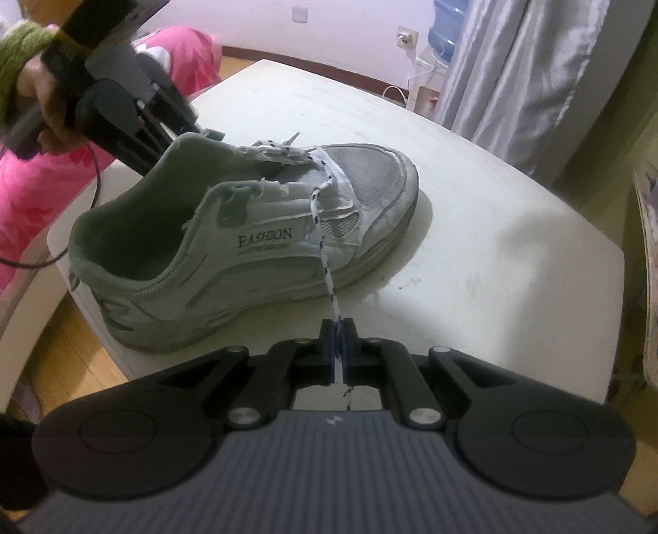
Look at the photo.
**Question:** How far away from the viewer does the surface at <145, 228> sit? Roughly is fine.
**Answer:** 167 mm

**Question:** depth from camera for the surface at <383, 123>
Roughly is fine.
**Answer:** 340 mm

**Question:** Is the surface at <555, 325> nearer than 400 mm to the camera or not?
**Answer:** yes

